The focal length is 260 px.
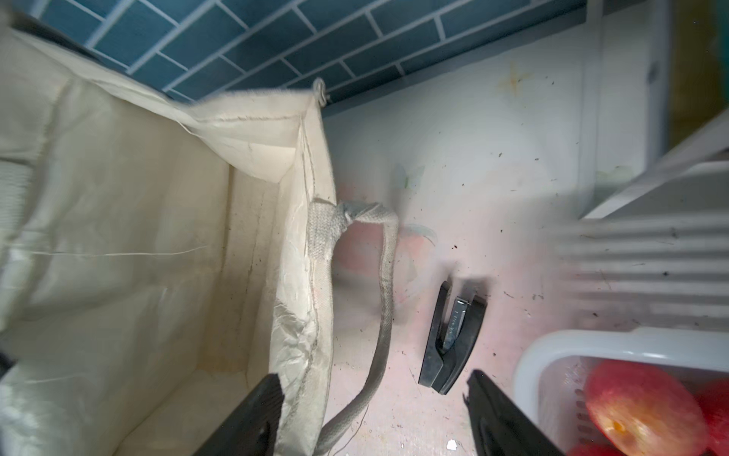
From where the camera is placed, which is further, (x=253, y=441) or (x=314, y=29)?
(x=314, y=29)

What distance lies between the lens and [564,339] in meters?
0.154

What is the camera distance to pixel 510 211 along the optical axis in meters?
0.271

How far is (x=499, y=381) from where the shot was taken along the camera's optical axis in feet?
0.863

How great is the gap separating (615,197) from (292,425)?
0.246 meters

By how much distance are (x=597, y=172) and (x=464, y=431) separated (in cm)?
27.6

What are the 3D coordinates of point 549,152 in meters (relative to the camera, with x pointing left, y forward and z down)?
(-0.181, 0.259, -0.082)

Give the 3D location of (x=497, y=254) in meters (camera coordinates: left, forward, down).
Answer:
(-0.136, 0.273, 0.016)

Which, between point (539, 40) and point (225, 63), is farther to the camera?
point (225, 63)

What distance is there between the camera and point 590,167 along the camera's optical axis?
0.242 m

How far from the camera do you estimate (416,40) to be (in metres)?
0.306

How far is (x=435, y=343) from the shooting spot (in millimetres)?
266

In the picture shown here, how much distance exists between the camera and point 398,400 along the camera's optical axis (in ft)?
1.020

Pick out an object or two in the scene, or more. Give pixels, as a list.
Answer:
- strap handle (385, 300)

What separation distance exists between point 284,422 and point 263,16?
360mm

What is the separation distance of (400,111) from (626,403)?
1.109 feet

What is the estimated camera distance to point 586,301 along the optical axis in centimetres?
23.4
